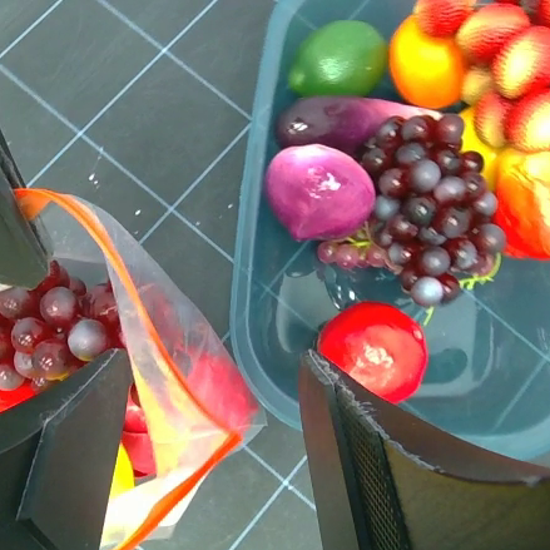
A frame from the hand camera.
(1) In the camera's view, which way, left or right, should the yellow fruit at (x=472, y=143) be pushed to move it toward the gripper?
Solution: Left
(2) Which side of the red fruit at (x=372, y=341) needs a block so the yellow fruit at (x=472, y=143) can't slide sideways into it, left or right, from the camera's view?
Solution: Right
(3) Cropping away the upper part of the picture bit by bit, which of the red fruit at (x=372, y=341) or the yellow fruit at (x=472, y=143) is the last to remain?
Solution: The red fruit
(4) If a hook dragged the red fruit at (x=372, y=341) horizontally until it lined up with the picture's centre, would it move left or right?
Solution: Left
